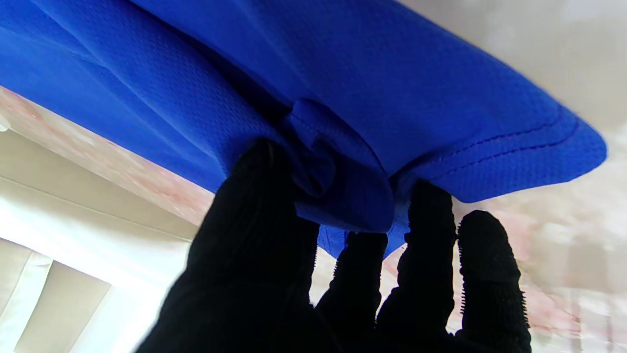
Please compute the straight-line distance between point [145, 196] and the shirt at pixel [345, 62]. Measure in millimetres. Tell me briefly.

Roughly 477 millimetres in a straight line.

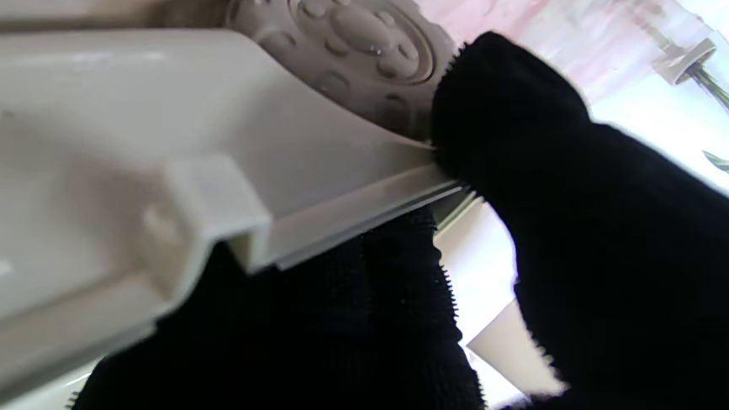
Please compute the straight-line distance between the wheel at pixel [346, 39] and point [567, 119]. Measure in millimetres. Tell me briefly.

Roughly 56 millimetres in a straight line.

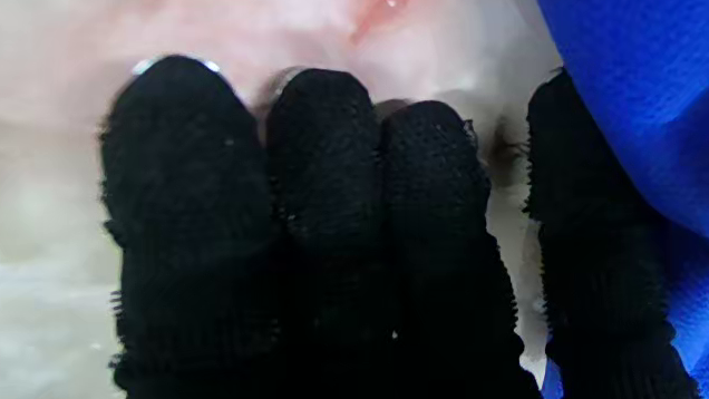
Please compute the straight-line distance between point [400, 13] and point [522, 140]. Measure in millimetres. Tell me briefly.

Roughly 39 millimetres in a straight line.

